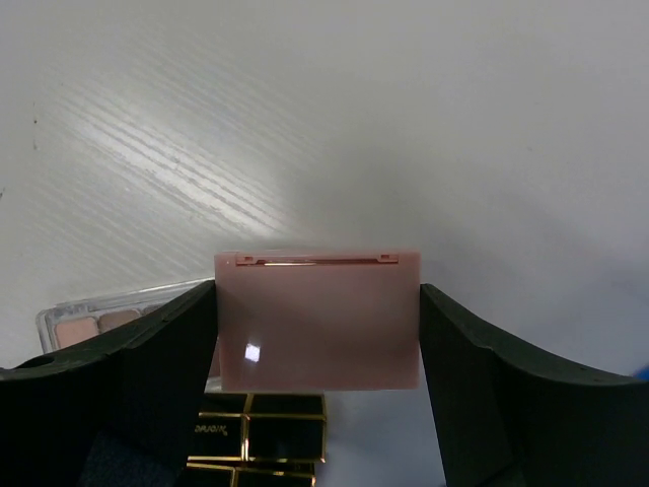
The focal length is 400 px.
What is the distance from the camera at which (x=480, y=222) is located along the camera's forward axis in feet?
0.661

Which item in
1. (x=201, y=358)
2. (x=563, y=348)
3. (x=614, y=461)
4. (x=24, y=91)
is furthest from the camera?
(x=563, y=348)

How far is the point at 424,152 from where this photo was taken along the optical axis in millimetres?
196

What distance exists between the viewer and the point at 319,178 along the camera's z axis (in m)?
0.193

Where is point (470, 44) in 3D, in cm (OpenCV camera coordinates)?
(6.7, -9.6, 19.4)

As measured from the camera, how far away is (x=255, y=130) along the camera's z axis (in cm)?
18.9

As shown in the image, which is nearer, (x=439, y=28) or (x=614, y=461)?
(x=614, y=461)

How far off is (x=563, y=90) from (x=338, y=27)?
118 mm

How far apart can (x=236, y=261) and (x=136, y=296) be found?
0.081 m

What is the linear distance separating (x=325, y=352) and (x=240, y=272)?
4.1cm

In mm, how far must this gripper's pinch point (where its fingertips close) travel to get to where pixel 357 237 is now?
55

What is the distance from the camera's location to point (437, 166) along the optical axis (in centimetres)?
19.7

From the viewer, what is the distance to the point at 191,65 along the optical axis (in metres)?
0.184

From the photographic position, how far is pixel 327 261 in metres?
0.139

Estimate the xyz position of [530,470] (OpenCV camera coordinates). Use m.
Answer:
(0.034, 0.039, 0.068)

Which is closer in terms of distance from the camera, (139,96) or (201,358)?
(201,358)

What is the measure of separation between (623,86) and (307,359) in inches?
8.19

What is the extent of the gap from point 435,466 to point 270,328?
0.137 m

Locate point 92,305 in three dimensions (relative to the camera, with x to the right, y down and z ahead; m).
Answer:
(-0.114, 0.031, 0.187)

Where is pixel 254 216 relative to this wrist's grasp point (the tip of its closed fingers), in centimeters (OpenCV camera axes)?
(-3.2, -3.1, 4.3)

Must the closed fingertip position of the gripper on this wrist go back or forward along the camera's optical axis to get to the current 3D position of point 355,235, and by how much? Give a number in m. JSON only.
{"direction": "forward", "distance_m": 0.048}

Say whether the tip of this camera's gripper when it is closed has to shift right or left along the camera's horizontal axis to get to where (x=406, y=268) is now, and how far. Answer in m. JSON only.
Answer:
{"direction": "right", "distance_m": 0.031}

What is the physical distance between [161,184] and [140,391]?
12.2cm

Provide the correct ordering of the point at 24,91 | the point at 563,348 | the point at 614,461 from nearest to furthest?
1. the point at 614,461
2. the point at 24,91
3. the point at 563,348

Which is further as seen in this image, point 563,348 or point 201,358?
point 563,348

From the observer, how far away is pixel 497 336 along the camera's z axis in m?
0.094

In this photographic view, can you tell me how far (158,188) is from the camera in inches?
7.36
